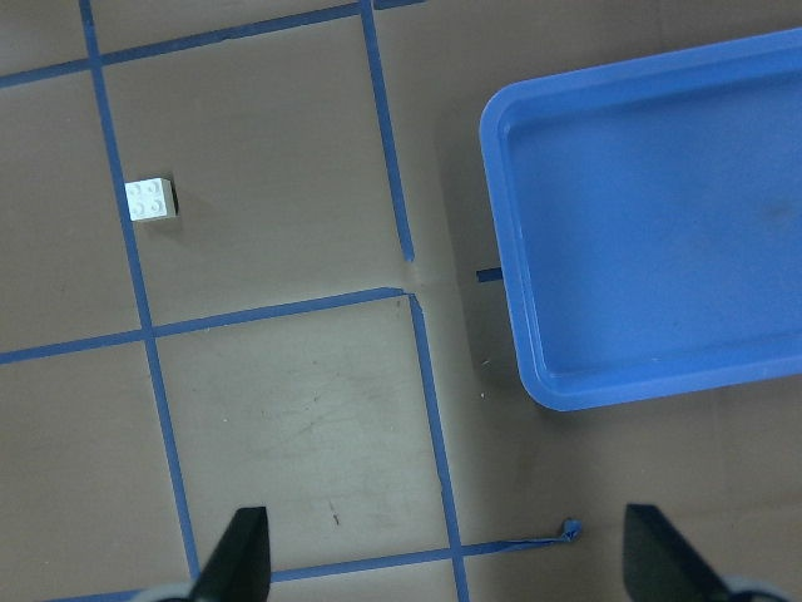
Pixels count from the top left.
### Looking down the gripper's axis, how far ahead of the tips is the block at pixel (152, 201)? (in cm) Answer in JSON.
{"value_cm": 35.0}

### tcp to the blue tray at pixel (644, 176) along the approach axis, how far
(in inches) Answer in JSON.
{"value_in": 13.6}

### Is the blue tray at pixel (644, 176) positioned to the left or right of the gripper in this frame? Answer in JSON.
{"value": "right"}

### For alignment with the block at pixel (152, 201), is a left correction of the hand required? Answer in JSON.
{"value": true}

